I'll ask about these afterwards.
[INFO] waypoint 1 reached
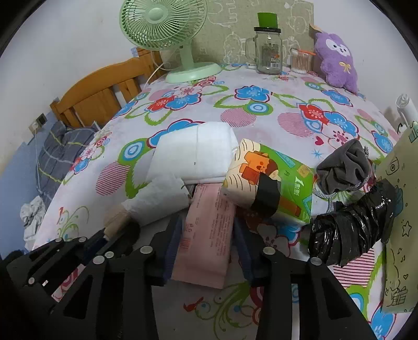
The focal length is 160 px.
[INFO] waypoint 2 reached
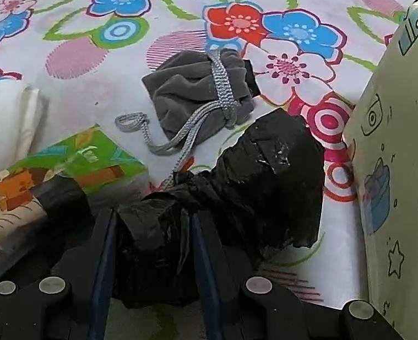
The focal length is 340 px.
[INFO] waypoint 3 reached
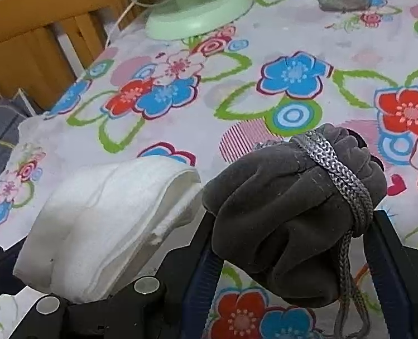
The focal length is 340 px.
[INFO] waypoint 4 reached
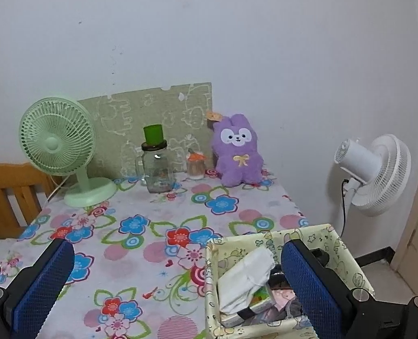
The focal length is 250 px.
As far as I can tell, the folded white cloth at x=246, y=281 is 27.9 centimeters from the camera.
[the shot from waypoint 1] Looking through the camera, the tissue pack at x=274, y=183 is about 10.8 centimeters away.
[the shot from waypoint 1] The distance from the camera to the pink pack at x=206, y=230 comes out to 11.6 centimeters.
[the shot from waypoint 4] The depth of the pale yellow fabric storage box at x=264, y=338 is 20.9 centimeters.
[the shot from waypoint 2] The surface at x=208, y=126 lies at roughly 18.4 centimeters from the camera.
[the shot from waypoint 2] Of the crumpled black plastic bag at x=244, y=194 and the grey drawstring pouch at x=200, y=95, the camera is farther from the grey drawstring pouch.
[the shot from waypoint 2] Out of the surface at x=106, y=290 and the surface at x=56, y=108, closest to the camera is the surface at x=106, y=290.
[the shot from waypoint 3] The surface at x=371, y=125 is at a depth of 25.1 centimeters.
